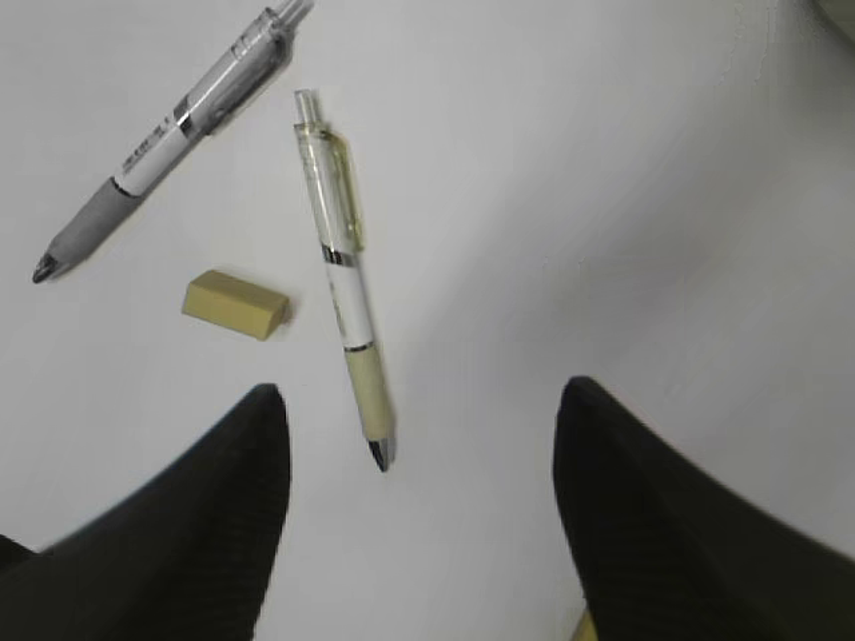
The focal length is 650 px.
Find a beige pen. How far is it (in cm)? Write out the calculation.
Pixel: (344, 274)
Edges: (310, 90), (390, 464)
Size in the image = √((390 - 310)² + (464 - 90)²) = 382 px
Actual size ≈ 14.8 cm
Depth = focal length · actual size / size in the image = 650 · 14.8 / 382 = 25.2 cm
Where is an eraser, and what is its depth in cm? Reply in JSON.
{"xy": [237, 302], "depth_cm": 23.3}
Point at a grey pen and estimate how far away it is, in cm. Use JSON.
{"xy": [167, 140], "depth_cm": 22.9}
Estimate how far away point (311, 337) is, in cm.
25.5
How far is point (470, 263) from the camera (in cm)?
24.3
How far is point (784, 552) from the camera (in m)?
0.069
